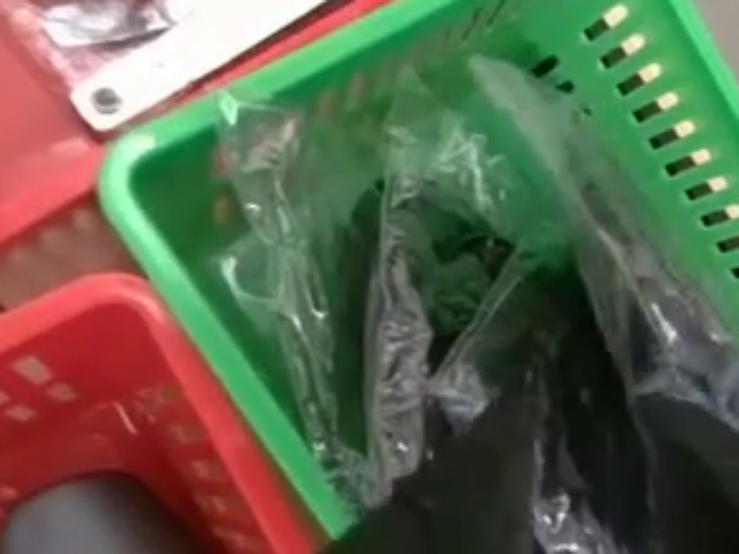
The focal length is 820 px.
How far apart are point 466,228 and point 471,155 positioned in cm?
1.5

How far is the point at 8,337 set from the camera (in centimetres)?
12.1

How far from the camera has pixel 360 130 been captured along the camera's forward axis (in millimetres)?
159

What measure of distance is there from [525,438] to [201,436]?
2.39 inches

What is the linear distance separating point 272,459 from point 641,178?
0.111 m

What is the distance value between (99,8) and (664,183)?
0.413 feet

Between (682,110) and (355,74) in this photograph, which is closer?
(355,74)

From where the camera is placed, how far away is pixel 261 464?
0.128m

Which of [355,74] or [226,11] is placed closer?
[355,74]

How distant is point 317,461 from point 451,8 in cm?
8.2

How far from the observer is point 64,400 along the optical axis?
15.5 cm

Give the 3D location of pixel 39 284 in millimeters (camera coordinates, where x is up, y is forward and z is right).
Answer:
(-1, 131, -48)

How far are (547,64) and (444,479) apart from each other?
0.456 feet

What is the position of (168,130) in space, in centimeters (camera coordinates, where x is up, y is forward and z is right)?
(2.1, 12.8, -2.9)

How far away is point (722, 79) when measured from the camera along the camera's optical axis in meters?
0.158

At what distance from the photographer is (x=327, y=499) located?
128 millimetres

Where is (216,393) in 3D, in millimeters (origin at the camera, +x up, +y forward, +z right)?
(-17, 127, -22)

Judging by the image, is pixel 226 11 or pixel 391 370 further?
pixel 226 11

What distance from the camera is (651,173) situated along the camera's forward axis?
0.606ft

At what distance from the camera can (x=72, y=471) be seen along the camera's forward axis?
166 millimetres

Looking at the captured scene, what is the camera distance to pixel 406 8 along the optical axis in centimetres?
14.1
